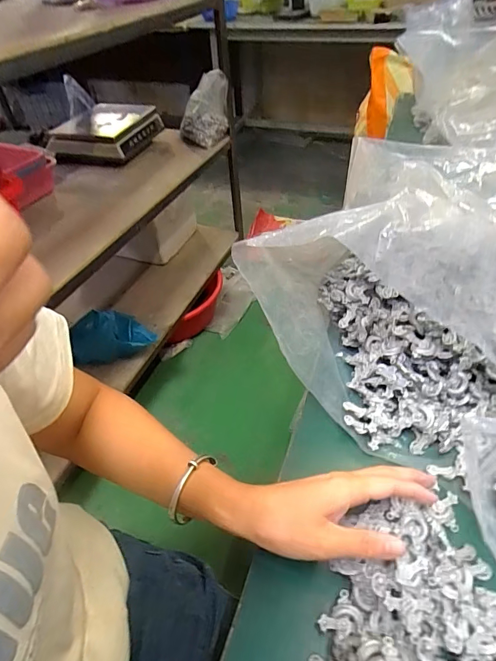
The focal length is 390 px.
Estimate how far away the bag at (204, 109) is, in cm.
132.8
